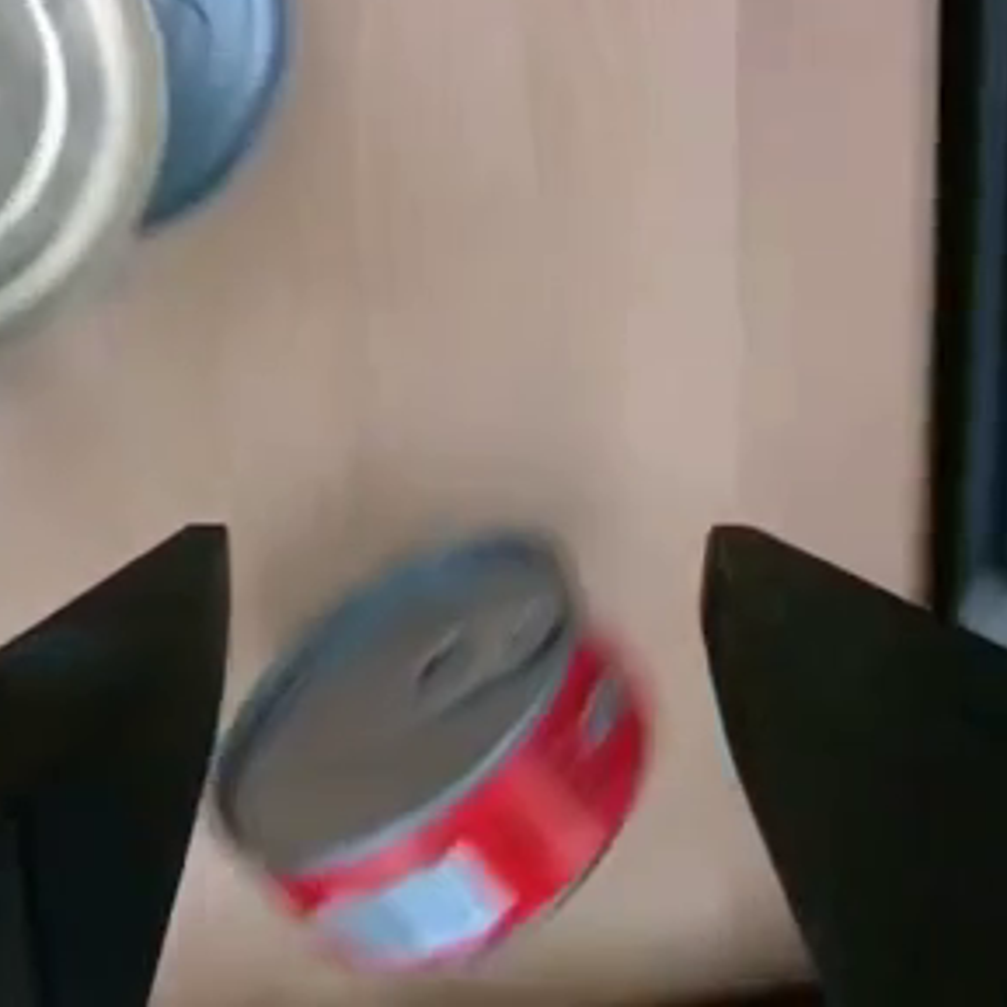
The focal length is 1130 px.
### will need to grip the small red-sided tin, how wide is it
roughly 0.071 meters

